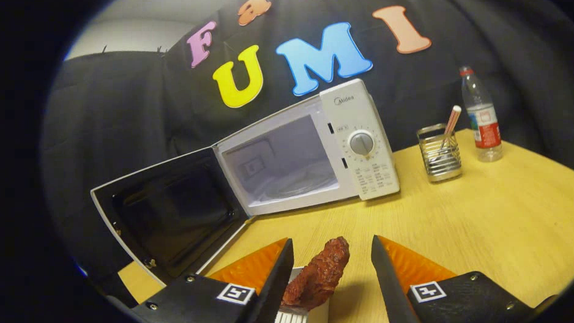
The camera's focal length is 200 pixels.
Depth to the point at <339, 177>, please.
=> 14.9 inches
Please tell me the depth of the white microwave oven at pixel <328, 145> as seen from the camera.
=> 14.4 inches
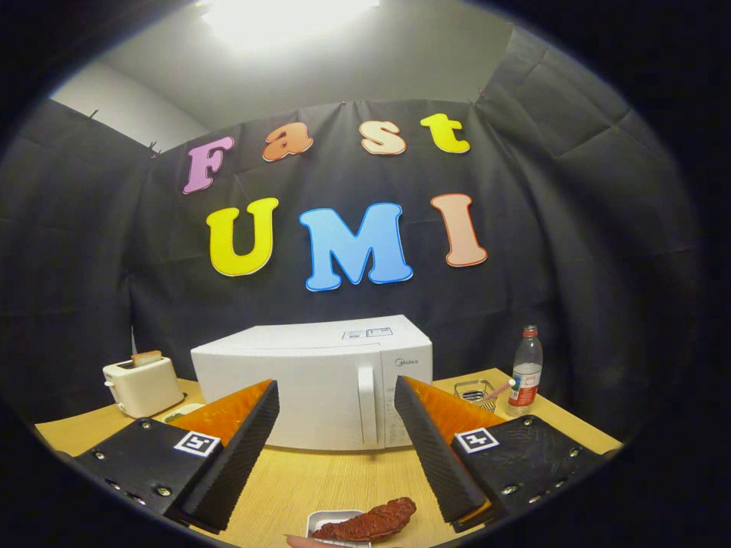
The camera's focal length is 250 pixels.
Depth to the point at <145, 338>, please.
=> 27.9 inches
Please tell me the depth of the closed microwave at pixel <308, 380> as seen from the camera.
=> 12.7 inches
